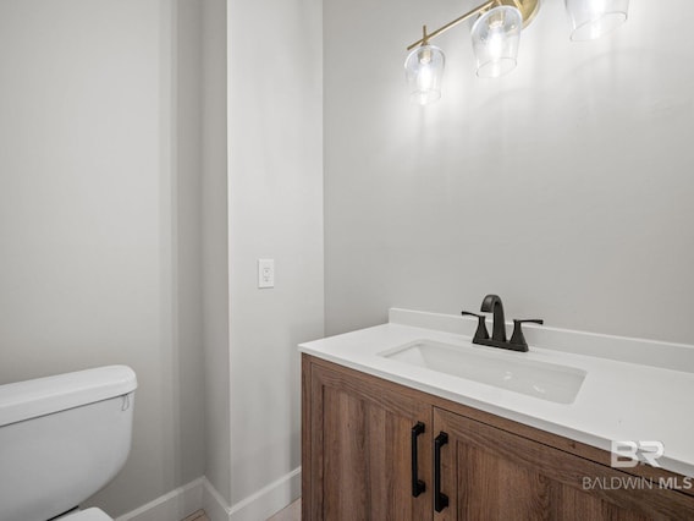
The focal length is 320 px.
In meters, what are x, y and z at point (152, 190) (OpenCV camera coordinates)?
(-0.81, -0.29, 1.33)

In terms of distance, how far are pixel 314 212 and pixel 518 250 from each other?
96 centimetres

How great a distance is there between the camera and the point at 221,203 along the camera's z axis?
132 centimetres

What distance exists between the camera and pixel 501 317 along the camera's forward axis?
1.01 metres

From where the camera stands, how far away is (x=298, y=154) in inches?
61.9

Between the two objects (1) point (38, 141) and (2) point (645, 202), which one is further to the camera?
(1) point (38, 141)

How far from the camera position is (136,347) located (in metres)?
1.28

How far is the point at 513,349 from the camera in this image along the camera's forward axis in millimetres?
986

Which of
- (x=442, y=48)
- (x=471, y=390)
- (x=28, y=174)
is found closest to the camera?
(x=471, y=390)

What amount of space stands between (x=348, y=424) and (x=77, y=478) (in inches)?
30.6

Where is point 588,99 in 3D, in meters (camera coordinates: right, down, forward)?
(0.70, -0.47, 0.95)

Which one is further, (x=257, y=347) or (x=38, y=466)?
(x=257, y=347)

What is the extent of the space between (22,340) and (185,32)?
1.37 m

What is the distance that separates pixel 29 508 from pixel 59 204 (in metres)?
0.91

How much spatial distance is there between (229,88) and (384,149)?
69 cm

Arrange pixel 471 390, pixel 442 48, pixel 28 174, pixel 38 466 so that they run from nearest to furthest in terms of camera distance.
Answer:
pixel 471 390, pixel 38 466, pixel 28 174, pixel 442 48

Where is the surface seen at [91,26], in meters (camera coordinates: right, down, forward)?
(-0.95, -0.87, 1.19)

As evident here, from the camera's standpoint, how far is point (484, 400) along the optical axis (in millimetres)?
649

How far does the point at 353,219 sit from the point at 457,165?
538 millimetres

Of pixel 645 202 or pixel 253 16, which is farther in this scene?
pixel 253 16

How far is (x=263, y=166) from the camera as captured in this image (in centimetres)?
141

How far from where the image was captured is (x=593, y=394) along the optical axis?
2.26ft

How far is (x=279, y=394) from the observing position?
147cm
